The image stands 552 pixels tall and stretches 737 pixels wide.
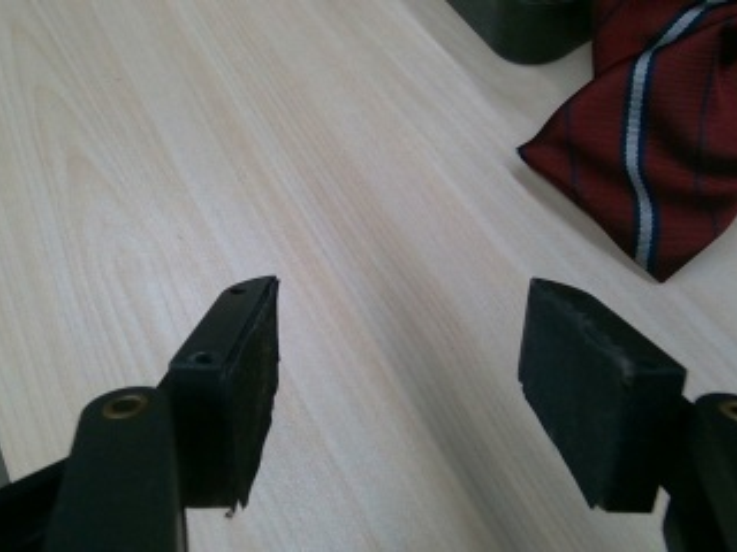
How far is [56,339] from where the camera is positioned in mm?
182

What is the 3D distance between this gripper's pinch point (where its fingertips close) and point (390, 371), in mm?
53

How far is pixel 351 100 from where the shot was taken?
188 mm

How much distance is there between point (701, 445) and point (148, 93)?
8.55 inches

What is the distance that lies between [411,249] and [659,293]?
7.7cm

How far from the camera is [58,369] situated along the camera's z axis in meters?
0.179

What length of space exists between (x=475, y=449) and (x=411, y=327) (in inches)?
1.65

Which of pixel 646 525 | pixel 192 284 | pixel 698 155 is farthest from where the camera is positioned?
pixel 192 284

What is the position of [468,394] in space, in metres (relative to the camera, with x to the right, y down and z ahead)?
(0.031, 0.037, 0.156)

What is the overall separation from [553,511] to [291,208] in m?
0.128

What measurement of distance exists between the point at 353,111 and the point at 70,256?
0.124m

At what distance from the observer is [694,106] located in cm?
15.0

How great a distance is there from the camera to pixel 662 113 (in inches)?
6.01

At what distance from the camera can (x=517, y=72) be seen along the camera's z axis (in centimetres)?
18.0

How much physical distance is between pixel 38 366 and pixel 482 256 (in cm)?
16.6

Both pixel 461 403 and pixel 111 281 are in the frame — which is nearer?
pixel 461 403

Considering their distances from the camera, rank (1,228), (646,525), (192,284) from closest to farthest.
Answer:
(646,525) → (192,284) → (1,228)

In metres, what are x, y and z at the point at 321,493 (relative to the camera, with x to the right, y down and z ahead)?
(-0.015, 0.068, 0.155)

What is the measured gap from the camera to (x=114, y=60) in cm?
21.2

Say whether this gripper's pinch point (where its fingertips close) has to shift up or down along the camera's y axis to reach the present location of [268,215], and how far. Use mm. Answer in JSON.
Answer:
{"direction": "up", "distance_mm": 31}

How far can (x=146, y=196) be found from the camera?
0.630ft

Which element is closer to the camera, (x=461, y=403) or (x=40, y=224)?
(x=461, y=403)

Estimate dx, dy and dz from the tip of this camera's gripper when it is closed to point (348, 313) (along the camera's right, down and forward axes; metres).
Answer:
(-0.012, 0.004, 0.055)

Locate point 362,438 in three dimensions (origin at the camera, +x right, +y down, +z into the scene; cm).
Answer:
(-0.2, 5.1, 15.7)

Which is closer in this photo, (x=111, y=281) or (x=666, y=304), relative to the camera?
(x=666, y=304)

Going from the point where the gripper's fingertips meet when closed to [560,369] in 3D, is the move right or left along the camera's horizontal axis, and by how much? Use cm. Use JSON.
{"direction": "right", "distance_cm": 2.9}

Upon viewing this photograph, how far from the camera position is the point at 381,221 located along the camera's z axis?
17.4 cm
